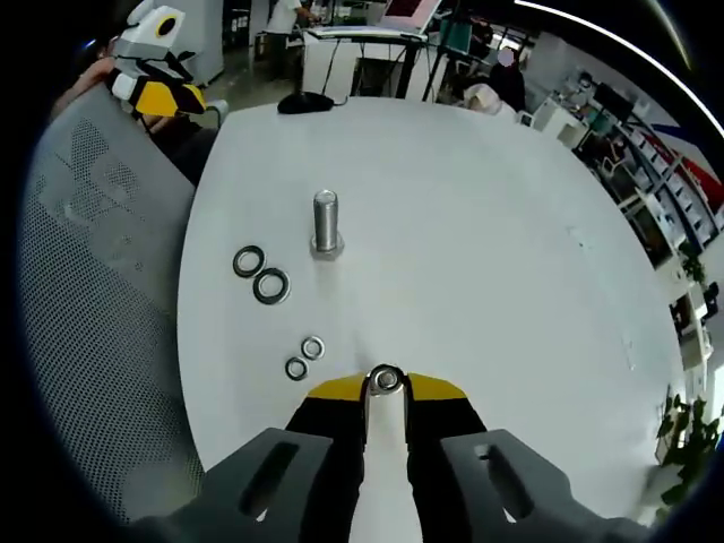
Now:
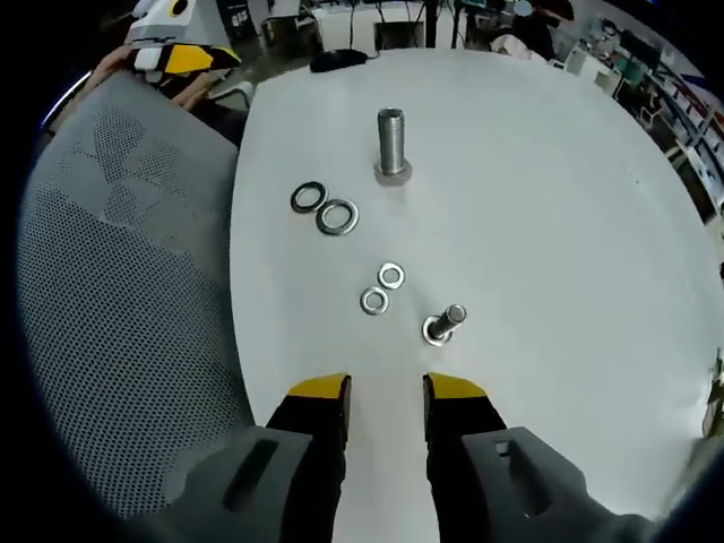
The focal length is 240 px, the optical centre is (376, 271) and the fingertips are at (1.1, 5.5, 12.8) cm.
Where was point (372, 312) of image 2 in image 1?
[295, 378]
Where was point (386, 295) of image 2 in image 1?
[307, 364]
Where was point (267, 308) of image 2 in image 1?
[207, 360]
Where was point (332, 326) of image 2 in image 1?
[260, 385]
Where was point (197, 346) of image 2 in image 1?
[144, 375]
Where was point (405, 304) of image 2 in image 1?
[324, 374]
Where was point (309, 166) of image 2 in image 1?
[254, 226]
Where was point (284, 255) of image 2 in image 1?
[223, 315]
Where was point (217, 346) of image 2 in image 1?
[164, 381]
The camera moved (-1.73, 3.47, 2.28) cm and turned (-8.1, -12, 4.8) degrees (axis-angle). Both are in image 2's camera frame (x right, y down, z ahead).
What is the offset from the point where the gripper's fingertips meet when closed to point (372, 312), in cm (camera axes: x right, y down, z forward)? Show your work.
Match in image 1: (295, 378)
Lens distortion: too large to triangulate
Depth by eye ~ 16.4 cm
Right of the camera = (x - centre x) * depth / focal length = (372 - 376) * 16.4 / 240 = -0.3 cm
Down from the camera = (y - centre y) * depth / focal length = (312 - 271) * 16.4 / 240 = 2.8 cm
From the fingertips = (right, down, depth) - fingertips = (-0.3, 2.8, 16.4) - (1.1, 5.5, 12.8) = (-1.4, -2.7, 3.6) cm
If I closed now, would that point be between the fingertips? no
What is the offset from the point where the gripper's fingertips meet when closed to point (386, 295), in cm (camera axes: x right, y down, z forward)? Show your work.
Match in image 1: (307, 364)
Lens distortion: too large to triangulate
Depth by eye ~ 16.8 cm
Right of the camera = (x - centre x) * depth / focal length = (386 - 376) * 16.8 / 240 = 0.7 cm
Down from the camera = (y - centre y) * depth / focal length = (295 - 271) * 16.8 / 240 = 1.7 cm
From the fingertips = (right, down, depth) - fingertips = (0.7, 1.7, 16.8) - (1.1, 5.5, 12.8) = (-0.4, -3.8, 4.0) cm
If I closed now, would that point be between the fingertips? no
